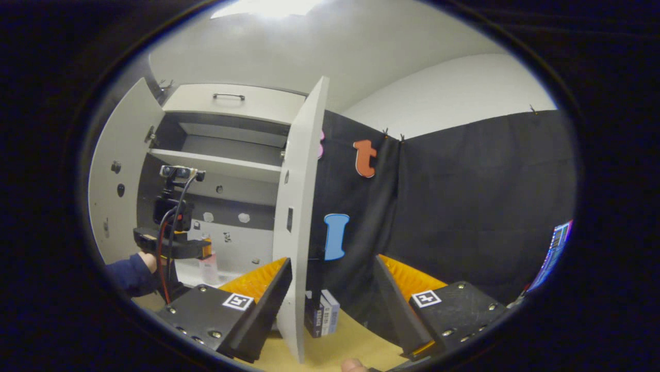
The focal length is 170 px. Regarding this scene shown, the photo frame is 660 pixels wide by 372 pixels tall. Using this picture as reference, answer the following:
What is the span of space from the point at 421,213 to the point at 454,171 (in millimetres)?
318

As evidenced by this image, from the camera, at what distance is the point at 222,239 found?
583 millimetres

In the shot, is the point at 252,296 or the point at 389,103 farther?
the point at 389,103

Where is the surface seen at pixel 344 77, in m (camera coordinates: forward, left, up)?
(1.450, -0.150, 1.408)

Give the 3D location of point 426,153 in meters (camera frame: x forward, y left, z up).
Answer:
(0.873, -0.589, 0.253)

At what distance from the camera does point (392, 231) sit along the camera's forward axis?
945 mm

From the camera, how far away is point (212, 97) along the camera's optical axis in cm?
34.6

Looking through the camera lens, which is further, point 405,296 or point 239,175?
point 239,175

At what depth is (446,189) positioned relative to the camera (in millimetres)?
721

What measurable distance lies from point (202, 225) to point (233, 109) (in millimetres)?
549

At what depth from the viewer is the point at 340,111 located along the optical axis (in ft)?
7.043

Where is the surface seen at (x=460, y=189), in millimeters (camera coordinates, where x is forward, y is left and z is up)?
(652, -658, 1)

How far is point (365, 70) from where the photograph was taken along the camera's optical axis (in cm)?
129.5

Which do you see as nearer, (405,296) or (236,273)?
(405,296)

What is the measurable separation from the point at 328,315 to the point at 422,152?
1.119 meters

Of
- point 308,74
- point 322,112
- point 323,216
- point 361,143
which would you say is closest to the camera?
point 322,112

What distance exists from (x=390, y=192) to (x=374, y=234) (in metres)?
0.299

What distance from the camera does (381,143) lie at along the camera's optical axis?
103.8cm

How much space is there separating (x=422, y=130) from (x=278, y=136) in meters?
1.027

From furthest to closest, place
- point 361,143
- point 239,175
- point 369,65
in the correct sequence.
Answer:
point 369,65
point 361,143
point 239,175

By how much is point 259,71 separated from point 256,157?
1.596m

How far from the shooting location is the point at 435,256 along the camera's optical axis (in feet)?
2.187

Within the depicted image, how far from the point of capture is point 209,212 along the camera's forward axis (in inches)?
22.55
